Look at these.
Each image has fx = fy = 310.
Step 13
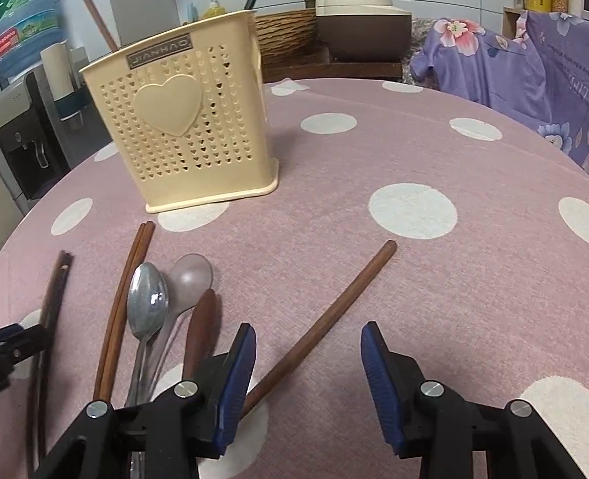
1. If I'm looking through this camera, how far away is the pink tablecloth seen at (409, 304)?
167 millimeters.
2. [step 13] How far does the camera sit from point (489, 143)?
295 millimeters.
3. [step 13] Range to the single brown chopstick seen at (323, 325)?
163 millimeters.
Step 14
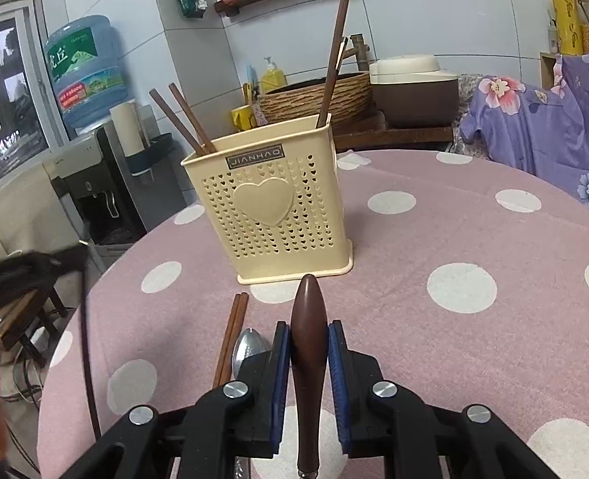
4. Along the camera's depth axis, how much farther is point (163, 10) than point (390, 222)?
380 millimeters.
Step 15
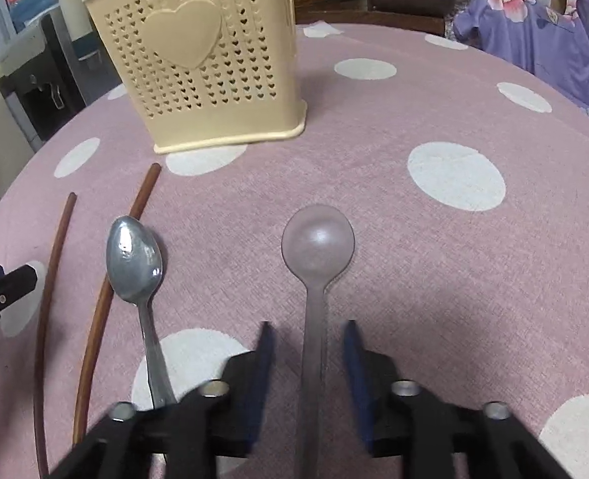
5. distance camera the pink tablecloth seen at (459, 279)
137 millimeters.
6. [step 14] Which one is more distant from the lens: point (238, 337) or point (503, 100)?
Point (503, 100).
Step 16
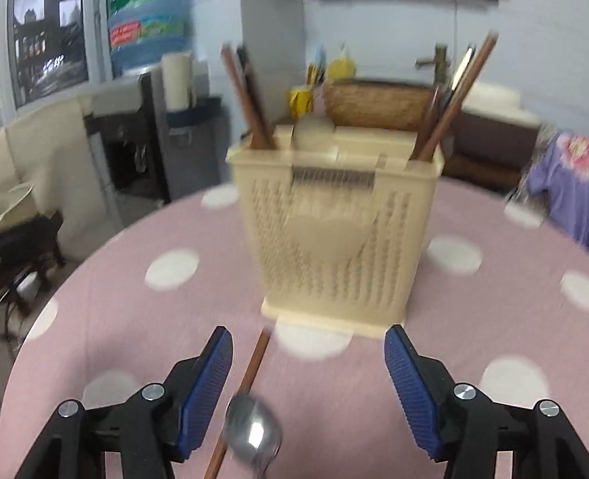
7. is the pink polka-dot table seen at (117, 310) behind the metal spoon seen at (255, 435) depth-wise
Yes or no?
Yes.
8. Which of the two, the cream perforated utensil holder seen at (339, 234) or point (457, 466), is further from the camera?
The cream perforated utensil holder seen at (339, 234).
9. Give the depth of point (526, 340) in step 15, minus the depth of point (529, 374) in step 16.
-81 millimeters.
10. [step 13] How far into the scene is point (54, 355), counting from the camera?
170 millimeters.
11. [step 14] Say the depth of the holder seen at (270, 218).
297 millimeters.
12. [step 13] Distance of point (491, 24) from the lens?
791 millimeters.
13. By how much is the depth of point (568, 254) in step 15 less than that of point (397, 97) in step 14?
541 millimeters.
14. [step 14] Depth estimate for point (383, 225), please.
381 millimeters.
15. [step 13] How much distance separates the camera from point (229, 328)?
174 millimeters.
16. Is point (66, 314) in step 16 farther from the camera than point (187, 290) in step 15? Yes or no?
Yes.
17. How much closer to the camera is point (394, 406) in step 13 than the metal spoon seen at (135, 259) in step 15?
83 millimeters.
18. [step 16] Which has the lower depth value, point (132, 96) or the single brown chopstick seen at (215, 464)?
The single brown chopstick seen at (215, 464).
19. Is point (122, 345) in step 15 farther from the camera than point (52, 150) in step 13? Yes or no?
No.
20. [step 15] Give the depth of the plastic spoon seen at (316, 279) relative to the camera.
147 millimeters.
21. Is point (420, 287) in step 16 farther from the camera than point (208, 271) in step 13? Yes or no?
Yes.
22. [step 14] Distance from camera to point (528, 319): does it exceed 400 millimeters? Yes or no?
No.
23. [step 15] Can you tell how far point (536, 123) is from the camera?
217 millimeters.
